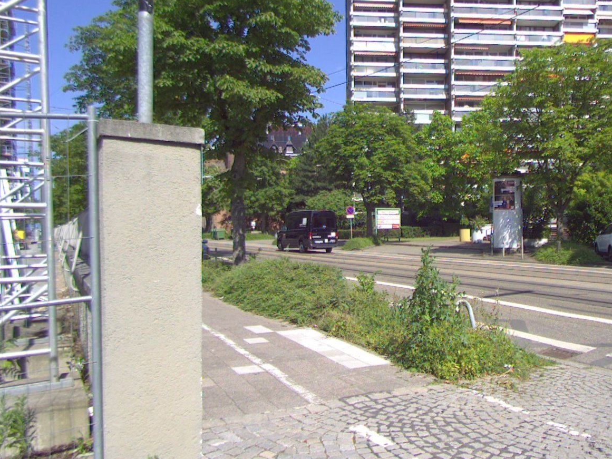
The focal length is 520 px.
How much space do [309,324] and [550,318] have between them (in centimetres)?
409

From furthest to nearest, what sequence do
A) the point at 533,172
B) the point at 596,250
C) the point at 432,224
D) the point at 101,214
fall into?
the point at 432,224 > the point at 533,172 > the point at 596,250 > the point at 101,214

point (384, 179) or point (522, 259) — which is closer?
point (522, 259)

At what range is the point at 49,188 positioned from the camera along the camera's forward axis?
152 inches

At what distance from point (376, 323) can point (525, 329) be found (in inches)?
93.2

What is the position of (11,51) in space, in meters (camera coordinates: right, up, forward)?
(-1.98, 1.16, 3.89)

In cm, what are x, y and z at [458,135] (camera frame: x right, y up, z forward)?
(1380, 818, 4568)

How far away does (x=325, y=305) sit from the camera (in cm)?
858

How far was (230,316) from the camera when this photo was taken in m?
8.94

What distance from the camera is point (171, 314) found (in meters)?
9.21

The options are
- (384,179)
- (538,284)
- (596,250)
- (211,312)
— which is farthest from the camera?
(384,179)

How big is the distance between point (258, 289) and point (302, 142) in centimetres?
5595

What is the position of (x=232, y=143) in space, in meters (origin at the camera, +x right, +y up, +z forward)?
(-1.98, 2.31, 14.93)

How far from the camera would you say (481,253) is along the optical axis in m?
24.6

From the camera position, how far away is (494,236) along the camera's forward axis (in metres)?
26.5

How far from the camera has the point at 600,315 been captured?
8249 millimetres

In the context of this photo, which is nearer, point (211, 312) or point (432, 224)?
point (211, 312)

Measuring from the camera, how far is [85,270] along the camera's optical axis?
269 centimetres

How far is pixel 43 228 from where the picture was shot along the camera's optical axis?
3939 mm

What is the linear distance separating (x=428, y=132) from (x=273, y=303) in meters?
42.4

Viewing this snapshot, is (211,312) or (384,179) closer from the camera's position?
(211,312)

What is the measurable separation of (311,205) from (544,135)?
3934 cm

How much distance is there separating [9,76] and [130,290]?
4032mm
